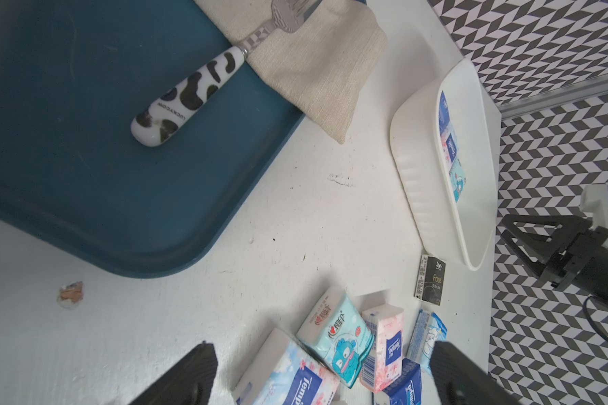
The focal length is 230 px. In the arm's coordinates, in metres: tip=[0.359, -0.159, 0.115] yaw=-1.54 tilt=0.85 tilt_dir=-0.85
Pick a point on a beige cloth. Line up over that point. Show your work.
Beige cloth: at (317, 64)
Spot straight below the gripper: (223, 292)
Offset right in the picture ≈ 0.062 m
Offset up in the picture ≈ 0.169 m
Picture right, in the arm's axes = (cos(yaw), sin(yaw)) = (cos(-1.54), sin(-1.54)) = (0.031, -1.000)
Picture up, in the arm's axes = (-sin(yaw), cos(yaw)) = (1.000, 0.031)
Move = offset right × picture right + offset up × picture up = 0.062 × (0.031, -1.000) + 0.169 × (1.000, 0.031) = (0.171, -0.057) m
Target = tip + move = (0.359, -0.159) + (0.171, -0.057) = (0.530, -0.216) m
Distance to move = √(0.171² + (-0.057)²) = 0.180 m
Lined up before moving (within 0.02 m)? 0.180 ≥ 0.02, so no
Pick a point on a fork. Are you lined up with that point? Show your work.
Fork: at (157, 122)
Spot straight below the gripper: (223, 292)
Offset right in the picture ≈ -0.045 m
Offset up in the picture ≈ 0.099 m
Picture right, in the arm's axes = (cos(yaw), sin(yaw)) = (cos(-1.54), sin(-1.54)) = (0.031, -1.000)
Picture up, in the arm's axes = (-sin(yaw), cos(yaw)) = (1.000, 0.031)
Move = offset right × picture right + offset up × picture up = -0.045 × (0.031, -1.000) + 0.099 × (1.000, 0.031) = (0.098, 0.048) m
Target = tip + move = (0.359, -0.159) + (0.098, 0.048) = (0.457, -0.111) m
Distance to move = √(0.098² + 0.048²) = 0.109 m
Lined up (within 0.02 m)? 0.109 ≥ 0.02, so no
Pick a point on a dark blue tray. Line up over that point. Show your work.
Dark blue tray: at (137, 207)
Spot straight below the gripper: (223, 292)
Offset right in the picture ≈ -0.052 m
Offset up in the picture ≈ 0.056 m
Picture right, in the arm's axes = (cos(yaw), sin(yaw)) = (cos(-1.54), sin(-1.54)) = (0.031, -1.000)
Picture up, in the arm's axes = (-sin(yaw), cos(yaw)) = (1.000, 0.031)
Move = offset right × picture right + offset up × picture up = -0.052 × (0.031, -1.000) + 0.056 × (1.000, 0.031) = (0.054, 0.054) m
Target = tip + move = (0.359, -0.159) + (0.054, 0.054) = (0.413, -0.105) m
Distance to move = √(0.054² + 0.054²) = 0.076 m
Lined up before moving (within 0.02 m)? 0.076 ≥ 0.02, so no
